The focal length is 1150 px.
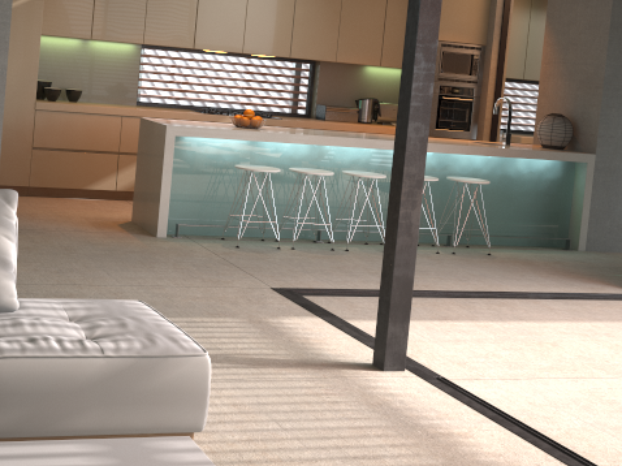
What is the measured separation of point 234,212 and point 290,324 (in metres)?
3.06

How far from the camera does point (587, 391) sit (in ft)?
19.6

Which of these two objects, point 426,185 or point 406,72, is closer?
point 406,72

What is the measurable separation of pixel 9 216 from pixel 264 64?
7889 mm

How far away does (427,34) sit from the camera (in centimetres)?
561

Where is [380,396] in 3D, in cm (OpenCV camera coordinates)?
(32, 74, 540)

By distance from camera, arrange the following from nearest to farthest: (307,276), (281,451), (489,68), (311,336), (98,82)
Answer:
(281,451) < (311,336) < (307,276) < (98,82) < (489,68)

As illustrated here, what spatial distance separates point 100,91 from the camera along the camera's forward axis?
1145cm

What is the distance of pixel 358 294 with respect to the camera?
305 inches

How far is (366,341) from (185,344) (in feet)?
7.29

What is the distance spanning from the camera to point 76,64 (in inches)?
445

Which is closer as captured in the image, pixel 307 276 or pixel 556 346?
pixel 556 346

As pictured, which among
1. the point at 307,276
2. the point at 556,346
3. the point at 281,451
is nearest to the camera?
the point at 281,451

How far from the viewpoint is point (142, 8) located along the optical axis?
11070 millimetres

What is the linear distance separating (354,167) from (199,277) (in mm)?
2644

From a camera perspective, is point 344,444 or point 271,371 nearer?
point 344,444

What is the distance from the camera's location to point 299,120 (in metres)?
11.8

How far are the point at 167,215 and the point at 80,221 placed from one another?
87 centimetres

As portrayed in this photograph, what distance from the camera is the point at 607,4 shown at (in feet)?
34.7

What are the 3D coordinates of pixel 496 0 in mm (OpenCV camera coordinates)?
(1983, -2484, 12250)

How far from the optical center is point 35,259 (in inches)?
305

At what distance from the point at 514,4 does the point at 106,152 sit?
4915 mm

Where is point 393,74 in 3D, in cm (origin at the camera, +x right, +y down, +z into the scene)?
(92, -175, 1272)
